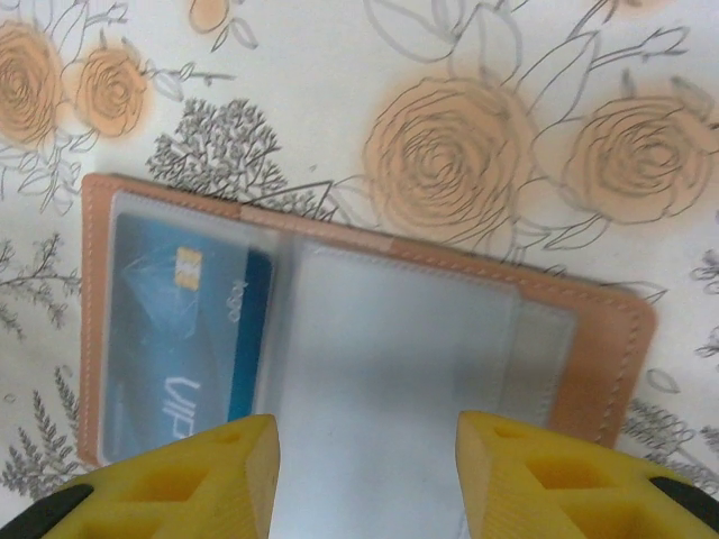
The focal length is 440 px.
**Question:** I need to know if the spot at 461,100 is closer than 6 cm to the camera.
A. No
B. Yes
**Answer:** A

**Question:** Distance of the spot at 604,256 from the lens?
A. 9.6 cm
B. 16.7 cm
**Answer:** A

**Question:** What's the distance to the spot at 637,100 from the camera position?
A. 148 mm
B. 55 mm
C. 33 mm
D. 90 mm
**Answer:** D

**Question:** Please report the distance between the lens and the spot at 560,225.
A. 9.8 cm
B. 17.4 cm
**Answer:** A

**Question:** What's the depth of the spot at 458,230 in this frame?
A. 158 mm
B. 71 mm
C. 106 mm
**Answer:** C

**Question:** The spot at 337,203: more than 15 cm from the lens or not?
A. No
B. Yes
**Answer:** A

